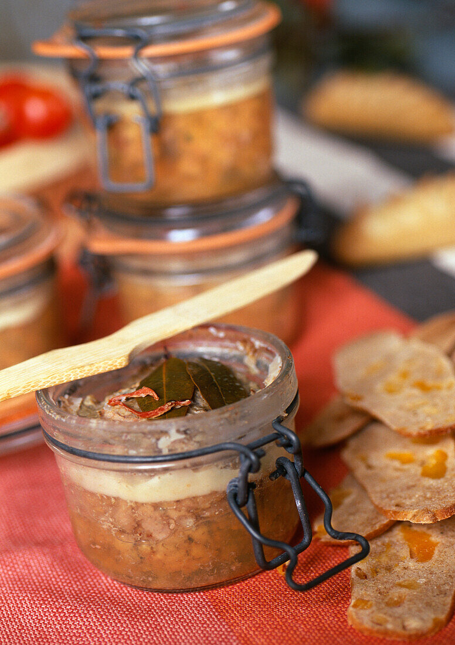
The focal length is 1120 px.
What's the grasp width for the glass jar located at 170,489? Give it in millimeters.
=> 91 mm
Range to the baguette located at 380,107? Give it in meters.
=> 0.776 m
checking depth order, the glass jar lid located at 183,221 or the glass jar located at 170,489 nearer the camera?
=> the glass jar
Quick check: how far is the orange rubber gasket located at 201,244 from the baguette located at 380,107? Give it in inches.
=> 12.4 in
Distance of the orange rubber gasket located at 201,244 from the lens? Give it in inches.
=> 20.0 in
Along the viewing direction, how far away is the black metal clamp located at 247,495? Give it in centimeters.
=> 36.9 cm
